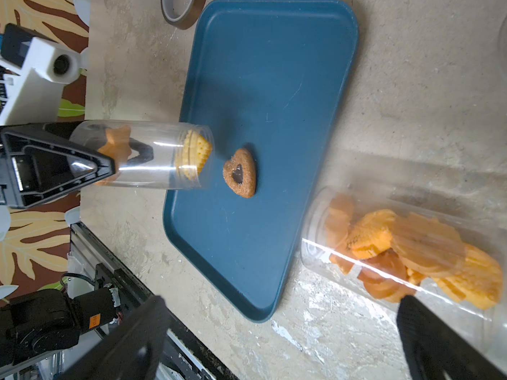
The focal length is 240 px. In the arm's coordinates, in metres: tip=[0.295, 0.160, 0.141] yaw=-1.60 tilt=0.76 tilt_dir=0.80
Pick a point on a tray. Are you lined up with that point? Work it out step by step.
Tray: pixel (266, 69)
Going straight down, the gripper lands at: (357, 253)
Gap right in the image ≈ -0.108 m
Gap up in the image ≈ 0.157 m
Image right, in the arm's axes = (cos(yaw), sin(yaw)) = (cos(-1.60), sin(-1.60)) = (-0.029, -1.000)
Image up, in the arm's axes = (-sin(yaw), cos(yaw)) = (1.000, -0.029)
Move = gap right × image right + gap up × image up = -0.108 × (-0.029, -1.000) + 0.157 × (1.000, -0.029) = (0.160, 0.103) m
New position = tip + move = (0.295, 0.160) + (0.160, 0.103) = (0.455, 0.263) m
Distance to move = √(0.160² + 0.103²) = 0.190 m
Lined up (within 0.02 m)? 0.190 ≥ 0.02, so no
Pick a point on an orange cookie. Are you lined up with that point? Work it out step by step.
Orange cookie: pixel (117, 139)
Going straight down, the gripper lands at: (357, 253)
Gap right in the image ≈ -0.205 m
Gap up in the image ≈ 0.082 m
Image right, in the arm's axes = (cos(yaw), sin(yaw)) = (cos(-1.60), sin(-1.60)) = (-0.029, -1.000)
Image up, in the arm's axes = (-sin(yaw), cos(yaw)) = (1.000, -0.029)
Move = gap right × image right + gap up × image up = -0.205 × (-0.029, -1.000) + 0.082 × (1.000, -0.029) = (0.088, 0.203) m
New position = tip + move = (0.295, 0.160) + (0.088, 0.203) = (0.383, 0.363) m
Distance to move = √(0.088² + 0.203²) = 0.221 m
Lined up (within 0.02 m)? 0.221 ≥ 0.02, so no
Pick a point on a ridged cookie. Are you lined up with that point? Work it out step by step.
Ridged cookie: pixel (193, 157)
Going straight down, the gripper lands at: (357, 253)
Gap right in the image ≈ -0.145 m
Gap up in the image ≈ 0.066 m
Image right, in the arm's axes = (cos(yaw), sin(yaw)) = (cos(-1.60), sin(-1.60)) = (-0.029, -1.000)
Image up, in the arm's axes = (-sin(yaw), cos(yaw)) = (1.000, -0.029)
Move = gap right × image right + gap up × image up = -0.145 × (-0.029, -1.000) + 0.066 × (1.000, -0.029) = (0.070, 0.143) m
New position = tip + move = (0.295, 0.160) + (0.070, 0.143) = (0.365, 0.303) m
Distance to move = √(0.070² + 0.143²) = 0.159 m
Lined up (within 0.02 m)? 0.159 ≥ 0.02, so no
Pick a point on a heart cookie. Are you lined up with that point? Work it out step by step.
Heart cookie: pixel (241, 174)
Going straight down, the gripper lands at: (357, 253)
Gap right in the image ≈ -0.134 m
Gap up in the image ≈ 0.052 m
Image right, in the arm's axes = (cos(yaw), sin(yaw)) = (cos(-1.60), sin(-1.60)) = (-0.029, -1.000)
Image up, in the arm's axes = (-sin(yaw), cos(yaw)) = (1.000, -0.029)
Move = gap right × image right + gap up × image up = -0.134 × (-0.029, -1.000) + 0.052 × (1.000, -0.029) = (0.056, 0.132) m
New position = tip + move = (0.295, 0.160) + (0.056, 0.132) = (0.351, 0.292) m
Distance to move = √(0.056² + 0.132²) = 0.143 m
Lined up (within 0.02 m)? 0.143 ≥ 0.02, so no
